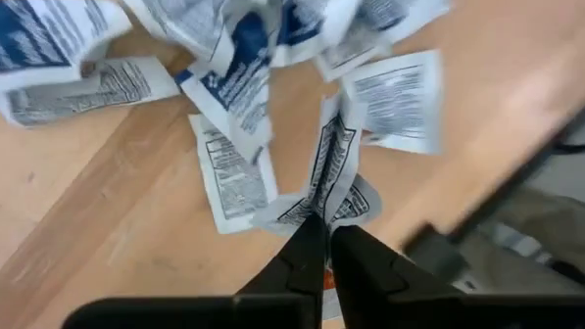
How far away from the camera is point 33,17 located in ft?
0.318

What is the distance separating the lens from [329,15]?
117 millimetres

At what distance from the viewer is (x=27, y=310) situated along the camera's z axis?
14.2cm

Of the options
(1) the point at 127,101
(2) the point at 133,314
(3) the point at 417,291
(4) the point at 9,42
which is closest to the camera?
(2) the point at 133,314

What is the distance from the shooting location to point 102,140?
0.122 meters

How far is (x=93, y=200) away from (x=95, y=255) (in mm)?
28

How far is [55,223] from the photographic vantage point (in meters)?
0.130

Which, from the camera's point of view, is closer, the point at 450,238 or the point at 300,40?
the point at 300,40

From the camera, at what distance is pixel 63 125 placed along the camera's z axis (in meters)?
0.117

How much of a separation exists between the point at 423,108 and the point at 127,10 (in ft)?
0.414

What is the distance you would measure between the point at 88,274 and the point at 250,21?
0.429 ft

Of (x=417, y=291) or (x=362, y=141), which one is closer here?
(x=417, y=291)

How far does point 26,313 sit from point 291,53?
16.5 cm

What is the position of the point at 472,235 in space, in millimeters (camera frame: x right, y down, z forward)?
(116, 46, 200)

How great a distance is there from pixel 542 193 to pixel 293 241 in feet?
0.665

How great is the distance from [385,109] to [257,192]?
0.070 metres

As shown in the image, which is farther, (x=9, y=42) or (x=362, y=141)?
(x=362, y=141)

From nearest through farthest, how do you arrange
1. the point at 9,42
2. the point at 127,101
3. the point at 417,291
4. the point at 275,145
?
the point at 417,291 < the point at 9,42 < the point at 127,101 < the point at 275,145

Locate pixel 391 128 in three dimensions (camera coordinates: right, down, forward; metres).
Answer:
(0.046, -0.017, 0.147)

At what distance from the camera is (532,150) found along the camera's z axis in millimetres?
187

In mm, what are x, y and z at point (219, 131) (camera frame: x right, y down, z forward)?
(-30, -13, 131)

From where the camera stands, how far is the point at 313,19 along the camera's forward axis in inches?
4.58

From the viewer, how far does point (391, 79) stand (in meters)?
0.141
